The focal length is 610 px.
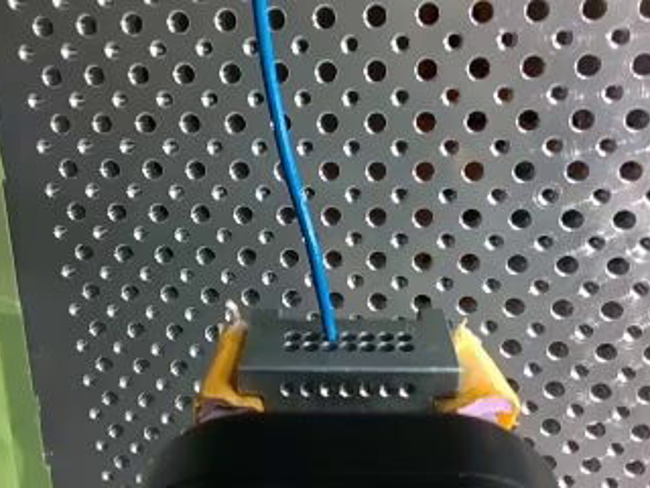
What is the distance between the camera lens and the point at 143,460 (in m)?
0.330

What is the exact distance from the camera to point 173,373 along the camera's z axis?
12.16 inches

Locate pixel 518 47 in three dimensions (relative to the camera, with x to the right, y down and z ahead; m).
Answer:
(0.074, -0.075, 0.234)

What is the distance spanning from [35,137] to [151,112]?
0.188 ft

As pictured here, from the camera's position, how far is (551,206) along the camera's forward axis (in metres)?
0.251

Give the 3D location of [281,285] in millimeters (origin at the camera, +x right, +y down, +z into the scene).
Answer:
(-20, 19, 283)

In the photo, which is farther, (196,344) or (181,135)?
(196,344)

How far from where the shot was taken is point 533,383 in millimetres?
278

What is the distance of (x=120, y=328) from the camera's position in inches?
12.02

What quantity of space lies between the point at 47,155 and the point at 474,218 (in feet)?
0.634

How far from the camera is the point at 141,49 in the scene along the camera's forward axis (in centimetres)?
25.9

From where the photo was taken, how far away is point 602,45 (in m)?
0.229

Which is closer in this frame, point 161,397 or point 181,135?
point 181,135

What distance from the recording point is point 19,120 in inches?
10.98

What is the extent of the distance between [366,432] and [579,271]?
0.203m

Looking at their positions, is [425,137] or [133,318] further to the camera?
[133,318]

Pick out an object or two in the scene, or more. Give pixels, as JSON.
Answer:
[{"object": "dark grey connector", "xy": [348, 352]}, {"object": "blue cable", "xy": [293, 173]}]

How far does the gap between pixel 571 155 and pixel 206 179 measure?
0.504 feet
